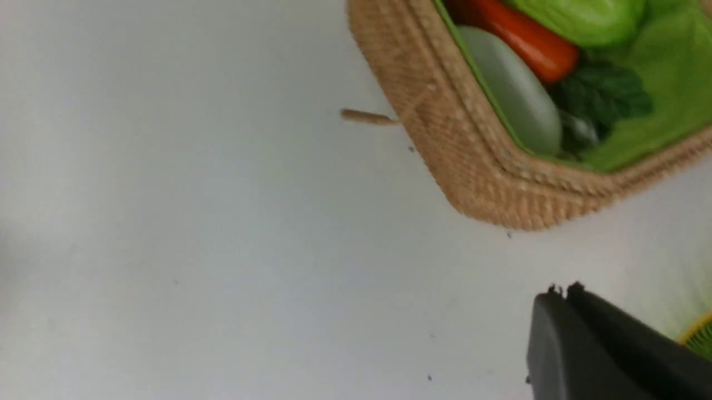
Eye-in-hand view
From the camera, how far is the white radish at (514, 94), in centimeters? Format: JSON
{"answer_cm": 33.6}
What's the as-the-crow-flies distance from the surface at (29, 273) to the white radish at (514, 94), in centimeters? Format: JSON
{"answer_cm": 37.6}
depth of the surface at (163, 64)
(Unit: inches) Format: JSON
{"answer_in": 16.6}
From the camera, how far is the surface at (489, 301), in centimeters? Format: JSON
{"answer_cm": 37.6}
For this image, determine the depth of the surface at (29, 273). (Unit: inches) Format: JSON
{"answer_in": 15.0}
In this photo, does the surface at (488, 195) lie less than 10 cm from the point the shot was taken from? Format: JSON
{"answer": false}
